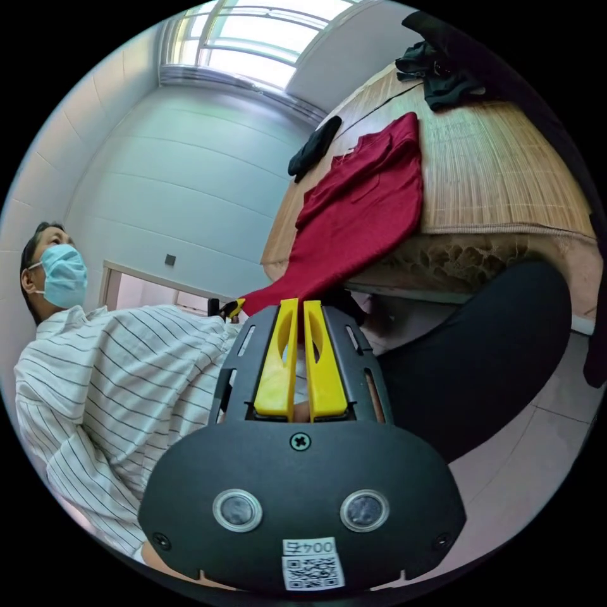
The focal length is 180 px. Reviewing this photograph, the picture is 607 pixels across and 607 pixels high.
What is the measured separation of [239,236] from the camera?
2.04 metres

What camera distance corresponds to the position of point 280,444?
0.144ft

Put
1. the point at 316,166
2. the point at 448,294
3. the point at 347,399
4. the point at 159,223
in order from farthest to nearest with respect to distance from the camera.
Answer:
the point at 159,223 > the point at 316,166 > the point at 448,294 > the point at 347,399

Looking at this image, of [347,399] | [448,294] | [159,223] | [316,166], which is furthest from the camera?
[159,223]

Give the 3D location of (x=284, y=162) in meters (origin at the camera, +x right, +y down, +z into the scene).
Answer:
(-0.288, -2.162, 2.095)

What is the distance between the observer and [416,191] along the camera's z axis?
0.28 m

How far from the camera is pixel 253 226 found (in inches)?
82.54

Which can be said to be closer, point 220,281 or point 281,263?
point 281,263

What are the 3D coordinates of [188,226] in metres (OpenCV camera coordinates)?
(-1.394, -0.982, 1.718)

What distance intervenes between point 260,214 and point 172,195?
120.0cm

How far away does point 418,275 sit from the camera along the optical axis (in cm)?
37.0

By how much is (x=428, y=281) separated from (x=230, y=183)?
2479mm

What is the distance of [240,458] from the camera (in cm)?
3.9

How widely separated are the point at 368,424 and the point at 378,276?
50.3 cm

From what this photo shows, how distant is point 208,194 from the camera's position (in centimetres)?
174.7

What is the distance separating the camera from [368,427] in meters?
0.05

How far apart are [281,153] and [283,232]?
198.9 centimetres

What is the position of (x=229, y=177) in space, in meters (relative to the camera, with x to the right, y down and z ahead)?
(-0.973, -1.701, 1.806)

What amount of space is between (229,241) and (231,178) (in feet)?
2.90

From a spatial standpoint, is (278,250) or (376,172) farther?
(278,250)

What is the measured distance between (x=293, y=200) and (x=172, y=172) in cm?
183.3

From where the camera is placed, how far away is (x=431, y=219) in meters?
0.27

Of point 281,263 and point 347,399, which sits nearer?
point 347,399
